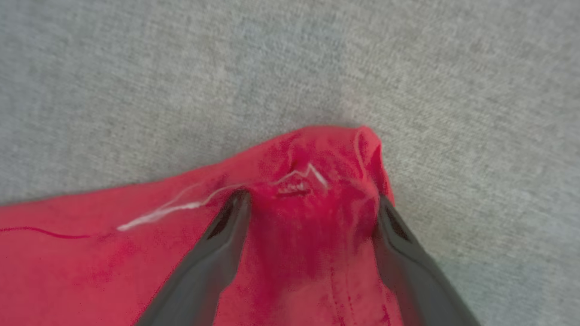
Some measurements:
Operator: How far away does pixel column 190, row 190 sit from the point where this was shot?
Robot: 9.6 cm
Operator: What's the camera depth reading for pixel column 195, row 280?
Robot: 6.7 cm
Operator: Pixel column 55, row 319 — depth?
Robot: 10.9 cm
Operator: How far is pixel column 190, row 190 to pixel column 535, row 130?
Robot: 11.0 cm
Operator: Given 20 cm, is pixel column 114, row 191 nearer the camera than that? Answer yes or no.
Robot: yes
